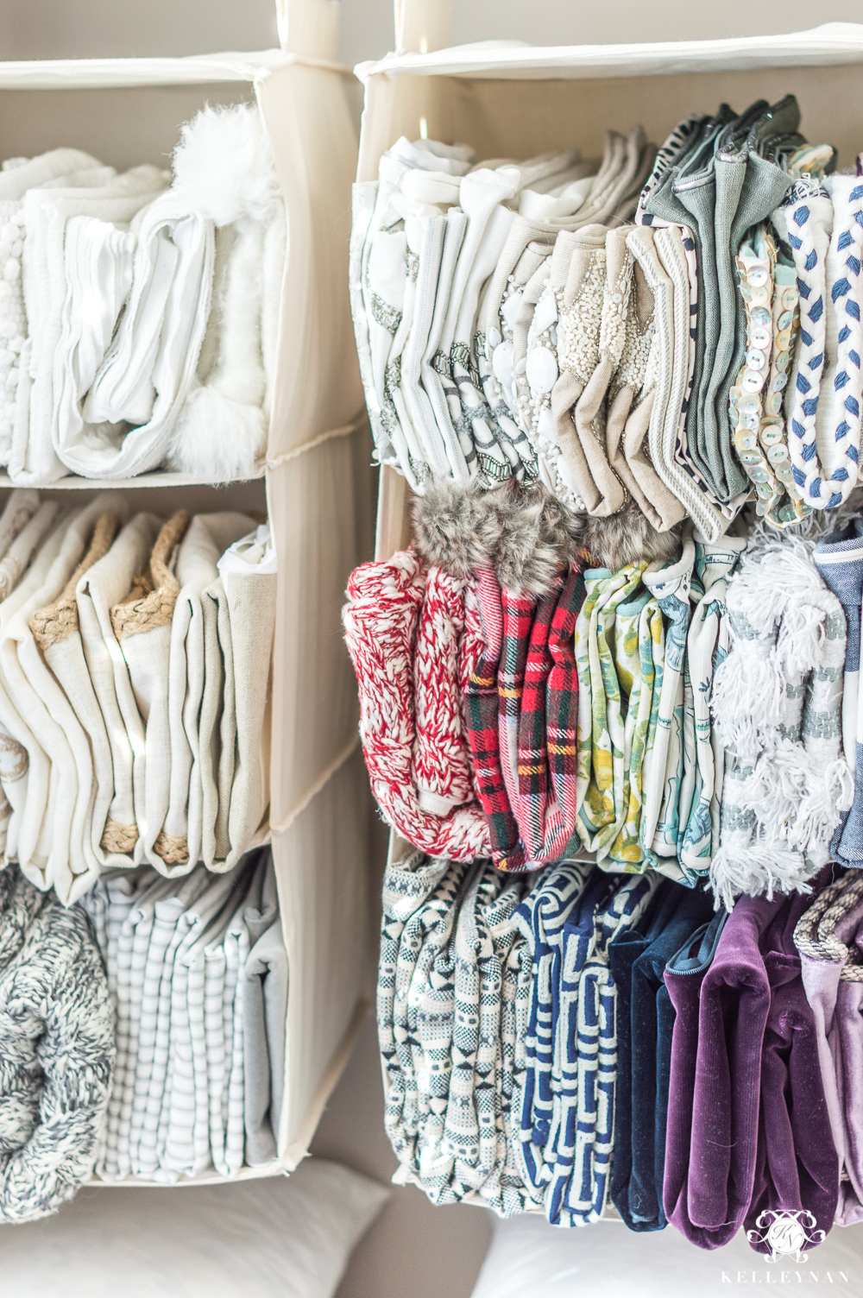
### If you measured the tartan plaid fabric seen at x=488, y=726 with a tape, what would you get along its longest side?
About 9.4 inches

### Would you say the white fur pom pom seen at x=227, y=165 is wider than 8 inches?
No

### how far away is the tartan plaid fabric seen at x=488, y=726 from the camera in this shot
About 43.9 inches

